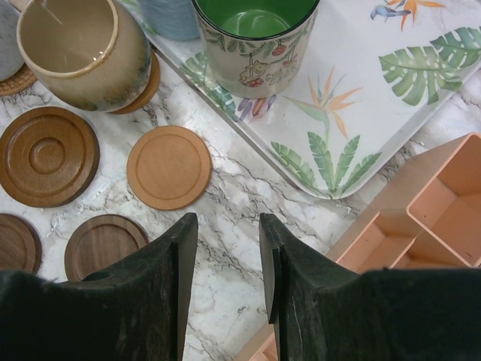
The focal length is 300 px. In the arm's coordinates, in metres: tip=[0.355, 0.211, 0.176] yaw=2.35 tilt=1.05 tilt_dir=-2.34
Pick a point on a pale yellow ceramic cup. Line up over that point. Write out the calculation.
Pale yellow ceramic cup: at (86, 48)
Spot straight below the gripper: (238, 225)
Error right in the image ~ -0.152 m
Error up in the image ~ 0.177 m
Image right, in the arm's axes = (cos(yaw), sin(yaw)) = (cos(2.35), sin(2.35)) = (-0.703, 0.711)
Image up, in the arm's axes = (-sin(yaw), cos(yaw)) = (-0.711, -0.703)
Move = error right * image right + error up * image up = -0.152 * (-0.703, 0.711) + 0.177 * (-0.711, -0.703) = (-0.019, -0.233) m
New position = tip + move = (0.355, 0.211) + (-0.019, -0.233) = (0.336, -0.022) m
Distance to move = sqrt((-0.019)**2 + (-0.233)**2) = 0.234 m
Lined up to begin with (within 0.02 m)? 0.234 >= 0.02, so no
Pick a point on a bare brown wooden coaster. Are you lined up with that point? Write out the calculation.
Bare brown wooden coaster: at (49, 146)
Spot straight below the gripper: (238, 225)
Error right in the image ~ -0.204 m
Error up in the image ~ 0.086 m
Image right, in the arm's axes = (cos(yaw), sin(yaw)) = (cos(2.35), sin(2.35)) = (-0.703, 0.711)
Image up, in the arm's axes = (-sin(yaw), cos(yaw)) = (-0.711, -0.703)
Move = error right * image right + error up * image up = -0.204 * (-0.703, 0.711) + 0.086 * (-0.711, -0.703) = (0.082, -0.206) m
New position = tip + move = (0.355, 0.211) + (0.082, -0.206) = (0.437, 0.005) m
Distance to move = sqrt(0.082**2 + (-0.206)**2) = 0.222 m
Lined up (within 0.02 m)? 0.222 >= 0.02, so no
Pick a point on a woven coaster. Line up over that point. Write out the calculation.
Woven coaster: at (24, 78)
Spot straight below the gripper: (238, 225)
Error right in the image ~ -0.239 m
Error up in the image ~ 0.164 m
Image right, in the arm's axes = (cos(yaw), sin(yaw)) = (cos(2.35), sin(2.35)) = (-0.703, 0.711)
Image up, in the arm's axes = (-sin(yaw), cos(yaw)) = (-0.711, -0.703)
Move = error right * image right + error up * image up = -0.239 * (-0.703, 0.711) + 0.164 * (-0.711, -0.703) = (0.051, -0.285) m
New position = tip + move = (0.355, 0.211) + (0.051, -0.285) = (0.406, -0.074) m
Distance to move = sqrt(0.051**2 + (-0.285)**2) = 0.290 m
Lined up to begin with (within 0.02 m)? 0.290 >= 0.02, so no
